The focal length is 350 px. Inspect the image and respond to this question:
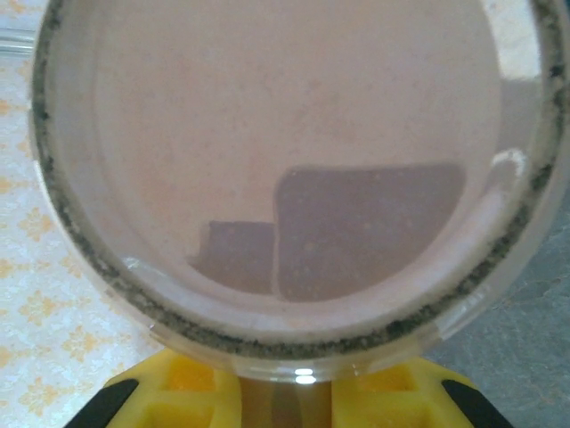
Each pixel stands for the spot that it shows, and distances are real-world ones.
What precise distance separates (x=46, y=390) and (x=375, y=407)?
70.8 cm

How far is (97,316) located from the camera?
0.607 metres

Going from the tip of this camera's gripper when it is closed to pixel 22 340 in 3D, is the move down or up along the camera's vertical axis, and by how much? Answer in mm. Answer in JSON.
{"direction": "down", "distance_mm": 178}

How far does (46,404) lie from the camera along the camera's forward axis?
1.854 ft

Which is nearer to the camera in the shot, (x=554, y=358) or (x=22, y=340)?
(x=554, y=358)

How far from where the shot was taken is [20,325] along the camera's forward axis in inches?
22.50

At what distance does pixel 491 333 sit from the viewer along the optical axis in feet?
1.385

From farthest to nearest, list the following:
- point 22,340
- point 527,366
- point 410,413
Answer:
point 22,340
point 527,366
point 410,413

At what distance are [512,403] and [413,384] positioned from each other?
1.500 ft

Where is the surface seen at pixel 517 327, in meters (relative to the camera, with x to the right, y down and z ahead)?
(0.258, 0.131, 0.388)

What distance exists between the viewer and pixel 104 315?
61.0cm

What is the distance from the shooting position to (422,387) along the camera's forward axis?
2.38 inches

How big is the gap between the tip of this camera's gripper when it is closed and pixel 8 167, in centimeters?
71.5

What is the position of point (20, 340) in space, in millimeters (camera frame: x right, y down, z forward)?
(-442, 213, 569)

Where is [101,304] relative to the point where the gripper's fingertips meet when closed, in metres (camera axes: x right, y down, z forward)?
(-0.331, 0.130, 0.519)

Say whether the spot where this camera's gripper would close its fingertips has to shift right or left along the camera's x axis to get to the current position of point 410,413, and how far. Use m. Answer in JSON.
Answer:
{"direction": "right", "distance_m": 0.019}

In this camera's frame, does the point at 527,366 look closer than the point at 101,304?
Yes

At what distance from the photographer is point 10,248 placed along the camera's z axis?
0.585m

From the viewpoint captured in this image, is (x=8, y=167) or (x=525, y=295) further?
(x=8, y=167)

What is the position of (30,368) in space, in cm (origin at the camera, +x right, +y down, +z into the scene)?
(-42.3, 25.9, 56.7)

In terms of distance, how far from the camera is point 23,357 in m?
0.566

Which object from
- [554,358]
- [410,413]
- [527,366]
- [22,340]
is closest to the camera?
[410,413]

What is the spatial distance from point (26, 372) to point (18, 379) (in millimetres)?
14

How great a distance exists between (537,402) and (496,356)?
5.6 centimetres

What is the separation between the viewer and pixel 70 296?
59.9 cm

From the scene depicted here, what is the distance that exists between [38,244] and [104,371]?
0.247 metres

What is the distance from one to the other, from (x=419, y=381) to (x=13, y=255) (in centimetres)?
71.7
